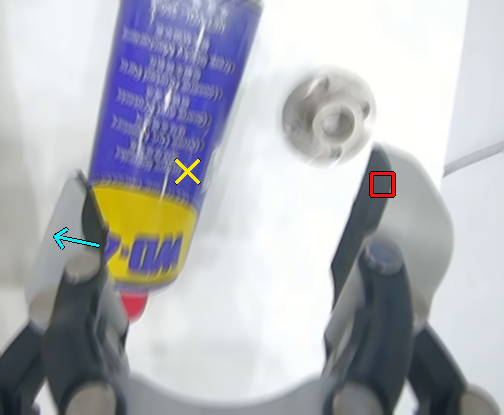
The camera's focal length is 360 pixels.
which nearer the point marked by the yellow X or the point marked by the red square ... The point marked by the red square
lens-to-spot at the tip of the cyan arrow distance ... 3.9 inches
